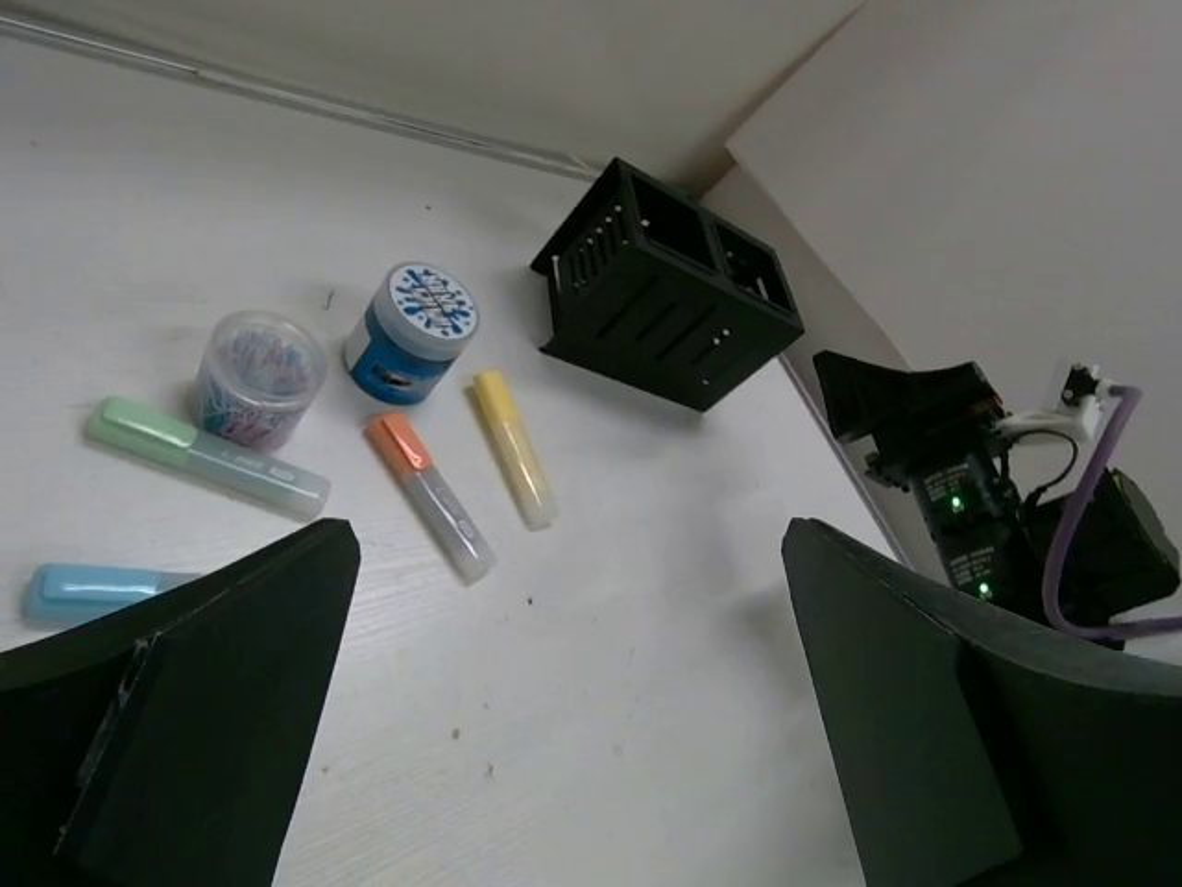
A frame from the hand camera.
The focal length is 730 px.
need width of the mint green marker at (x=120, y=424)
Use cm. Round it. 2 cm or so.
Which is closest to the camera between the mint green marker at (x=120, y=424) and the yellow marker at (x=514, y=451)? The nearer one is the mint green marker.
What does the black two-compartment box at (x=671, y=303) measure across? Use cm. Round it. About 22 cm, judging by the image.
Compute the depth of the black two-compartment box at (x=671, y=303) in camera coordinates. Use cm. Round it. The depth is 57 cm.
